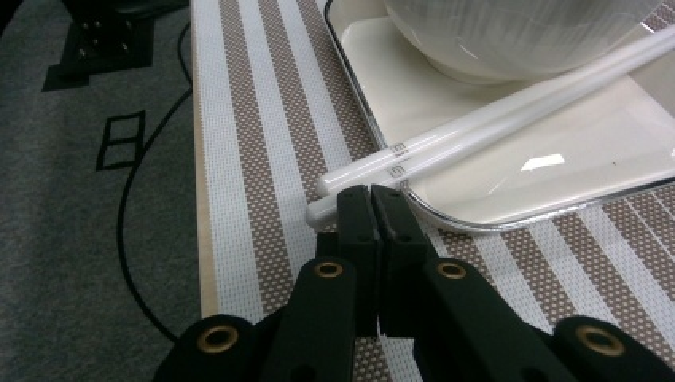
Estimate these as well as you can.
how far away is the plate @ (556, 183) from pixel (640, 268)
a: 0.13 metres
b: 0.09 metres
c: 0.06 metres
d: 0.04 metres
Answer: d
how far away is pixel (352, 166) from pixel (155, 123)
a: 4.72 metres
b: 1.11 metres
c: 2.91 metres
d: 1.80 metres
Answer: b
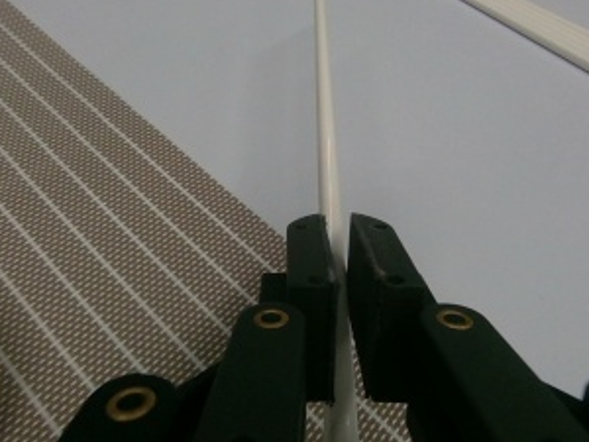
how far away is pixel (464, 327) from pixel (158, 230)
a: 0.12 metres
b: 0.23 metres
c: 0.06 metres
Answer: a
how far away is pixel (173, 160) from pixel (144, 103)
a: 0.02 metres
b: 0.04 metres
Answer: b
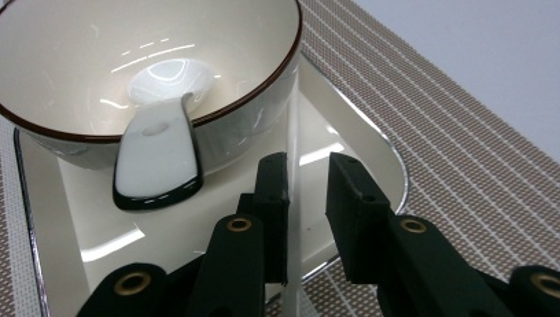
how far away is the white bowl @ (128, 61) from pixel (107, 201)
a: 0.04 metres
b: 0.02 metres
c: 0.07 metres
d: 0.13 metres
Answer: c
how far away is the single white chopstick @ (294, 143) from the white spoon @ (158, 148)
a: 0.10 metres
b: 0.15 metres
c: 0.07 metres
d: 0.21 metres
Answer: a
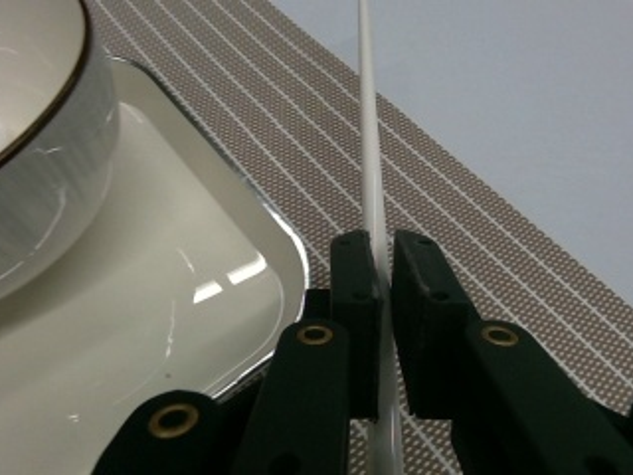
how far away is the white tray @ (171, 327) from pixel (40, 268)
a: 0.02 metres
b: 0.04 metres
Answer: b
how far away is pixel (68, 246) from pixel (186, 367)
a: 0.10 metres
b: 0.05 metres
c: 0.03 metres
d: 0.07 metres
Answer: b
